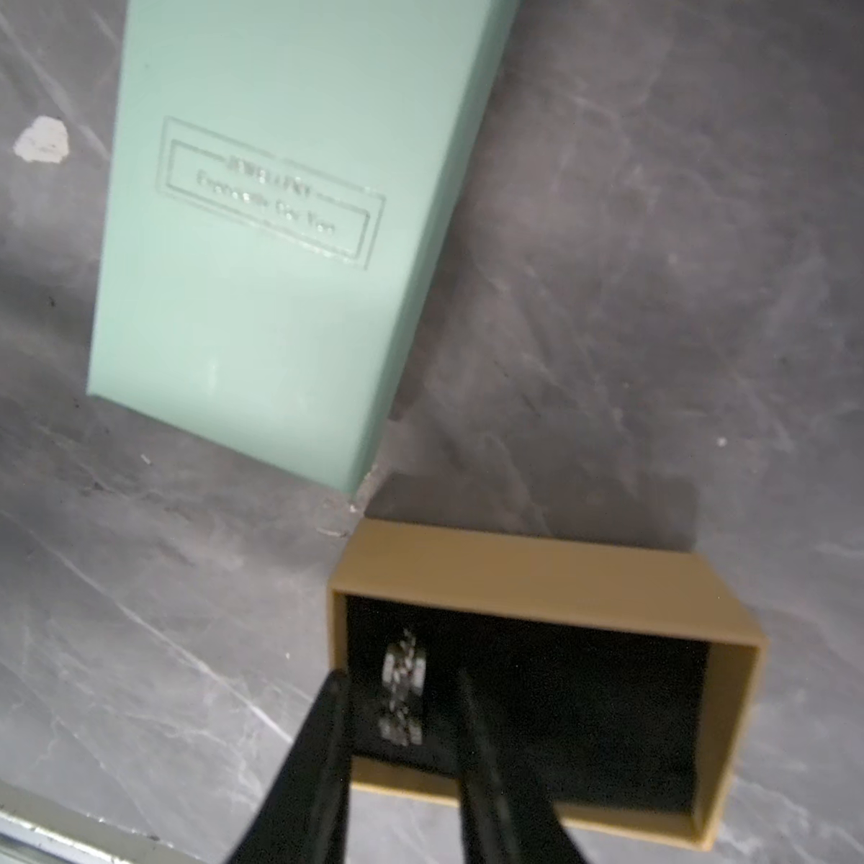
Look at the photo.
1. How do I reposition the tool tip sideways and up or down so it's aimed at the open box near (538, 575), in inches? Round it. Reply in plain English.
The lateral and vertical move bringing the gripper in line with the open box near (538, 575) is 1 in to the right and 1 in up.
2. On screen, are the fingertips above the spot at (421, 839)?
Yes.
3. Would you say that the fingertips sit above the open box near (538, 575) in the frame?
No.
